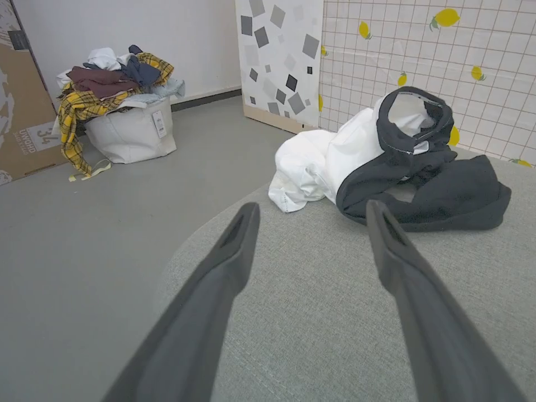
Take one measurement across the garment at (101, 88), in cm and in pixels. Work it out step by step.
Physical size ~ 10.5 cm
Edges: (100, 99), (104, 70)
Size in the image = sqrt((104 - 100)**2 + (99 - 70)**2) = 29 px
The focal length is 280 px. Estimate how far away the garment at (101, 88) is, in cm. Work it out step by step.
Distance from the camera = focal length * physical size / size in the image = 280 * 10.5 / 29 = 101.4 cm
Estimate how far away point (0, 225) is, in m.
0.875
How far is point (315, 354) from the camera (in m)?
0.214
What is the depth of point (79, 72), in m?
0.998
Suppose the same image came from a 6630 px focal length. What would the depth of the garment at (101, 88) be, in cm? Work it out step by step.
Distance from the camera = focal length * physical size / size in the image = 6630 * 10.5 / 29 = 2400.5 cm
